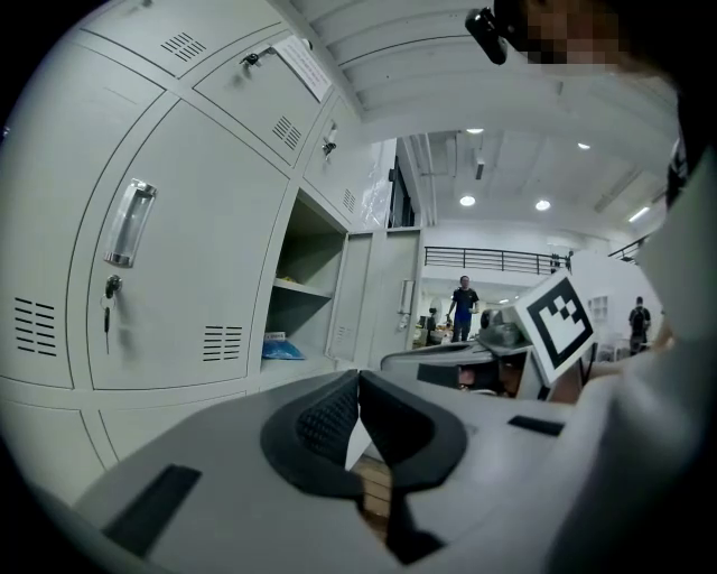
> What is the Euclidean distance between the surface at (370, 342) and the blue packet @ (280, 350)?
25.4 centimetres
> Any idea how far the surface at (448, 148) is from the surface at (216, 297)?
559.0 centimetres
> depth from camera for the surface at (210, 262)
21.0 centimetres
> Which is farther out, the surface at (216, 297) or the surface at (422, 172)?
the surface at (422, 172)
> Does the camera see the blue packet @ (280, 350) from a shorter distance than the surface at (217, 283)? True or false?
false
